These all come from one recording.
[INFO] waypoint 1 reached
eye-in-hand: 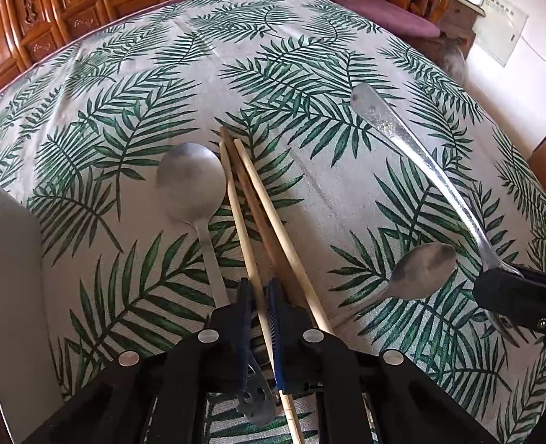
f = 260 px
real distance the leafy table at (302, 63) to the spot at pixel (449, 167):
17.2 cm.
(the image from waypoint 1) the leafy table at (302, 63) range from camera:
22.6 cm.
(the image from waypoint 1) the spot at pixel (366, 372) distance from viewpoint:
6.6 cm.
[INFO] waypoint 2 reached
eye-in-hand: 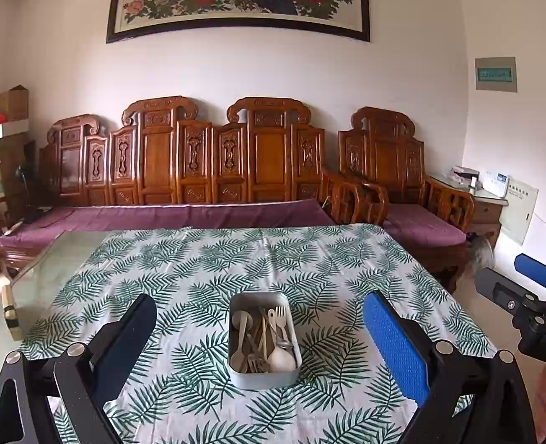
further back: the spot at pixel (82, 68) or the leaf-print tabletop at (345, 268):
The spot at pixel (82, 68).
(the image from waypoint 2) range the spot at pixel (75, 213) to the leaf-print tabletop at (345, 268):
160.0 cm.
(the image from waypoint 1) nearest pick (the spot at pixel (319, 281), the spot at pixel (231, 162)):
The spot at pixel (319, 281).
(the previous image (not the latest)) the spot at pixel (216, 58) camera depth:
23.2 cm.
